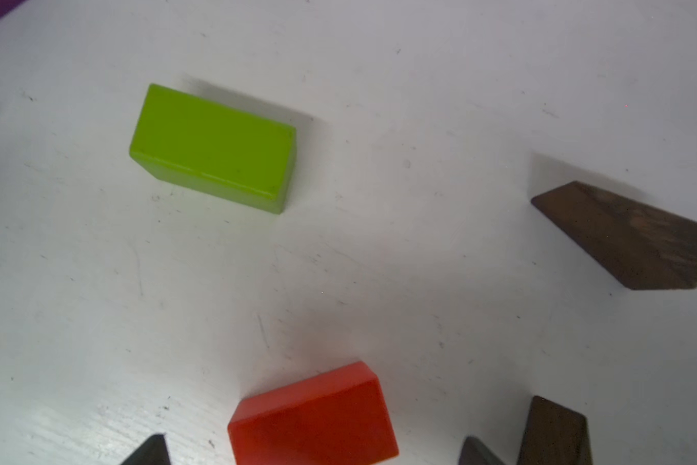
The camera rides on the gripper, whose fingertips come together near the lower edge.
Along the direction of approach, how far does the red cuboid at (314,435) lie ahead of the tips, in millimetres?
26
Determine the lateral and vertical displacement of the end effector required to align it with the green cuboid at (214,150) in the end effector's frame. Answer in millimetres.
36 left, then 63 up
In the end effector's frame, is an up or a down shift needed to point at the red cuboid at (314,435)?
down
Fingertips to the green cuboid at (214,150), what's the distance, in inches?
4.2
